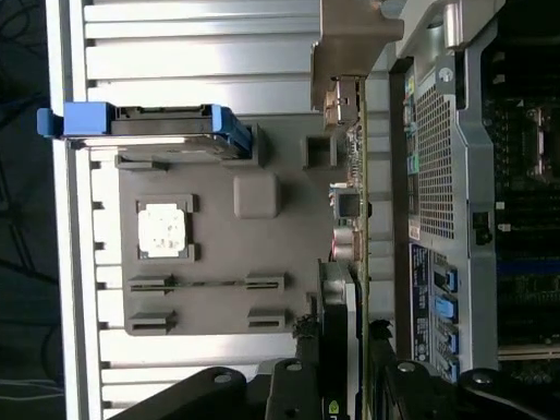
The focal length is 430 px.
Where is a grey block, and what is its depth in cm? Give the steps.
Location: (257, 190)
Opposite edges: (256, 171), (256, 217)
Apparent size = 217 − 171 = 46 px
Physical size ≈ 2.9 cm
Depth = focal length × physical size / apparent size = 430 × 2.9 / 46 = 27.1 cm
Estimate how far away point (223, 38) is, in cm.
41.7
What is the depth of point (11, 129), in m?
1.228
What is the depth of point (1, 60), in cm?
122.5
